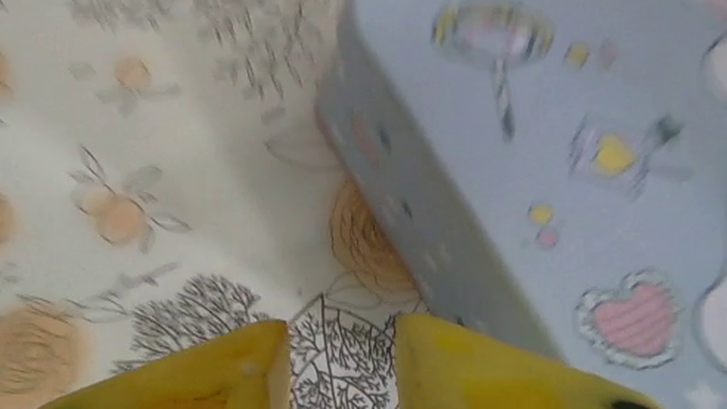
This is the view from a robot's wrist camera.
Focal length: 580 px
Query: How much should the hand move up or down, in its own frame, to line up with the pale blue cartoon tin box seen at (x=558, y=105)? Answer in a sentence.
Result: The up/down move of the end effector in its own frame that lines it up with the pale blue cartoon tin box seen at (x=558, y=105) is 31 millimeters up.
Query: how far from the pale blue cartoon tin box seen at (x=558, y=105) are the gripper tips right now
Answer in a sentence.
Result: The straight-line distance between the gripper tips and the pale blue cartoon tin box seen at (x=558, y=105) is 57 millimeters.
